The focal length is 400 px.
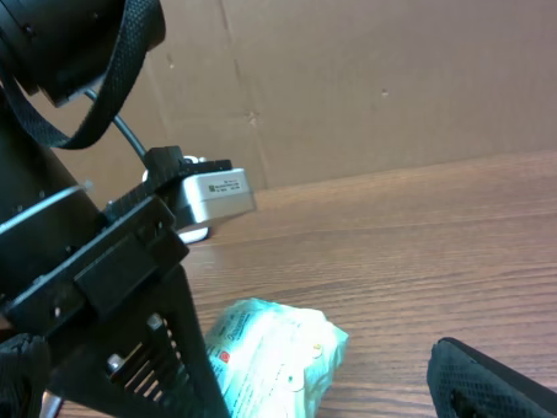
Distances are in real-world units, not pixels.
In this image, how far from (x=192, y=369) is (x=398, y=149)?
1.664 feet

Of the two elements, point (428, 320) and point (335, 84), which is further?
point (335, 84)

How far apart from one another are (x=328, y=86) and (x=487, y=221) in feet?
0.879

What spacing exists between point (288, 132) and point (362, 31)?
0.168 metres

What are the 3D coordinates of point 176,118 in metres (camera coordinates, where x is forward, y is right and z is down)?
(0.627, -0.164, -0.145)

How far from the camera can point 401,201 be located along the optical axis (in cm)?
52.8

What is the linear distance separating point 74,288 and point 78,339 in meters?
0.018

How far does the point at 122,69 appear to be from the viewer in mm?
140

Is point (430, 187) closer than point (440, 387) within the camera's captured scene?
No

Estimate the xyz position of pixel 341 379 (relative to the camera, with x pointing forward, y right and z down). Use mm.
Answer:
(305, 46, 129)

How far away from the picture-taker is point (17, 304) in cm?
10.7

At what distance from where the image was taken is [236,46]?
560mm

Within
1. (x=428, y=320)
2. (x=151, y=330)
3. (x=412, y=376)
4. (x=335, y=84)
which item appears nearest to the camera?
(x=151, y=330)

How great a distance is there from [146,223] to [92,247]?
0.073ft

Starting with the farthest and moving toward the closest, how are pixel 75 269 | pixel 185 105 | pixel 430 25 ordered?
pixel 185 105 → pixel 430 25 → pixel 75 269

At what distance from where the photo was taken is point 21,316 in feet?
0.352

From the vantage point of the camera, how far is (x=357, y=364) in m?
0.316

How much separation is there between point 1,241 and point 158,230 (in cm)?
5.3

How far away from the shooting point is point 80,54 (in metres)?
0.146

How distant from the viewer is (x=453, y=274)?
0.385m

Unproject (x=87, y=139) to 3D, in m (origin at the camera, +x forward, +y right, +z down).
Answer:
(0.148, -0.074, -0.027)

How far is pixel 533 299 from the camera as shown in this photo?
0.340 m

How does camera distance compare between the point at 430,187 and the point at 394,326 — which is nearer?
the point at 394,326
